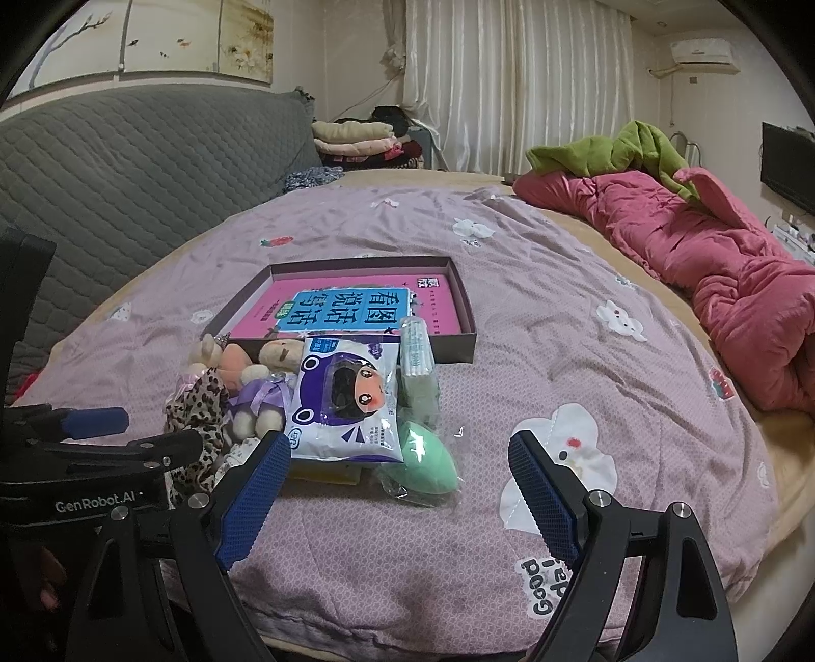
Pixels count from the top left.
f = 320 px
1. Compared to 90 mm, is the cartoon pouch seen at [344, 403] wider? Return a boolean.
False
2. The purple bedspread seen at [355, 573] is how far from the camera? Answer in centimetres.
15.1 cm.
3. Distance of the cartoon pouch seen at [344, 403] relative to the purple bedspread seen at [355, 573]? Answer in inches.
4.3 in.
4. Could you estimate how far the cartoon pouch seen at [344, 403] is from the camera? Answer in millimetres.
200 mm.
